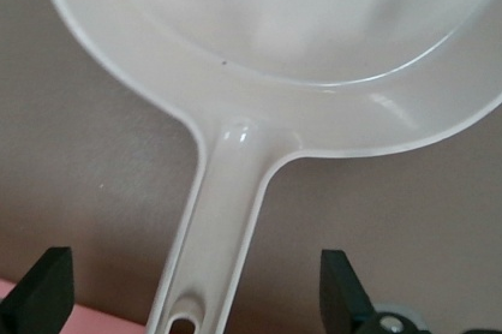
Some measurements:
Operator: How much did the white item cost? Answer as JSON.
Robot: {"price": null, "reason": "can't tell from the photo"}
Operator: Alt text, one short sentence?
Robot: A white, pan-shaped object with a handle lies on a grey-brown surface, with dark gripper fingers at the bottom edge.
Operator: does the gripper's pointing line pass within 0.8cm of the point located at 219,208
True or false?
Robot: false
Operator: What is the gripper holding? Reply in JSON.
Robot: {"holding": null}
Operator: gripper pushed 6cm where it points... still short of the point located at 219,208? True or false?
Robot: false
